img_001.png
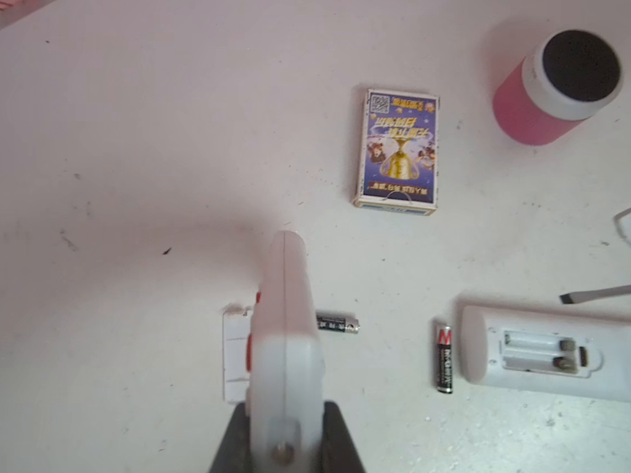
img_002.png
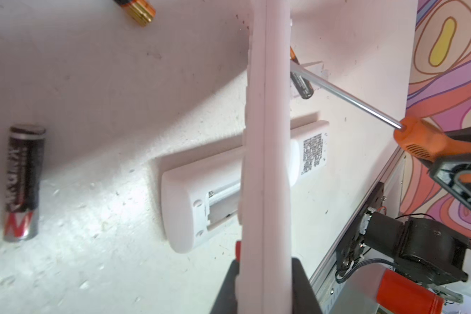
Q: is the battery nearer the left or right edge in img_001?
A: Right.
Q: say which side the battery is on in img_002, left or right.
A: Left.
